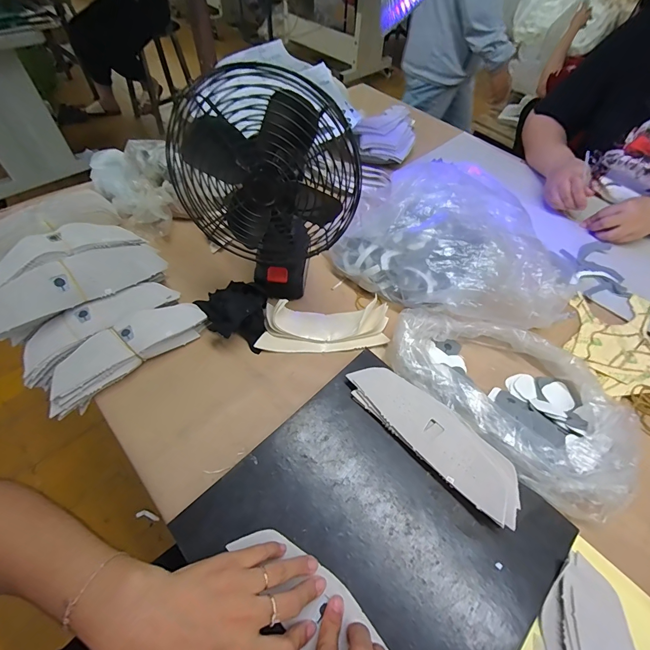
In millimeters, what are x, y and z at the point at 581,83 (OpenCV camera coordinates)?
(550, -518, 745)

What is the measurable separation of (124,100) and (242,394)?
2656 millimetres

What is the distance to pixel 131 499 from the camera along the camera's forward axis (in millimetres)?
1043

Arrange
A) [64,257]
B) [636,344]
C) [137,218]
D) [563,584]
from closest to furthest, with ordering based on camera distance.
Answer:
1. [563,584]
2. [64,257]
3. [636,344]
4. [137,218]

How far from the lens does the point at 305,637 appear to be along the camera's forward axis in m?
0.295

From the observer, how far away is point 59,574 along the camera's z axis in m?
0.261

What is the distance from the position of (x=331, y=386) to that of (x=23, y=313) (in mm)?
392

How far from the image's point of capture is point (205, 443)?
1.377 ft

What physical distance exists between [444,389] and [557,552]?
189mm

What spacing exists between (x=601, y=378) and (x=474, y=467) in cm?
26.5

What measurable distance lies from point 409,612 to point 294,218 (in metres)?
0.449

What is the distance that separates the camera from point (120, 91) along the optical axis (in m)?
2.222

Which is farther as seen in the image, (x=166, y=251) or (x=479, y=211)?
(x=166, y=251)

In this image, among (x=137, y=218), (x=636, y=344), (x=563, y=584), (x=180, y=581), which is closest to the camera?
(x=180, y=581)

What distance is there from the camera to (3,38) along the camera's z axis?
121.7cm

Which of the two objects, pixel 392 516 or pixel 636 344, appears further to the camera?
pixel 636 344

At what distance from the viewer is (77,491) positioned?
3.597ft

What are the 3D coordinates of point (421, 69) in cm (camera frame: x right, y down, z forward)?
(32.4, -86.1, 117.0)

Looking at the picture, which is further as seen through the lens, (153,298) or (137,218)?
(137,218)

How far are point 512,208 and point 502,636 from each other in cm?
51.6

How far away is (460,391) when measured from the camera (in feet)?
1.401

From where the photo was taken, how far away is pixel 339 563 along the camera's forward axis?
1.104ft

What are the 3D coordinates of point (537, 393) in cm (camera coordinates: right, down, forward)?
(28.5, 9.3, 46.6)
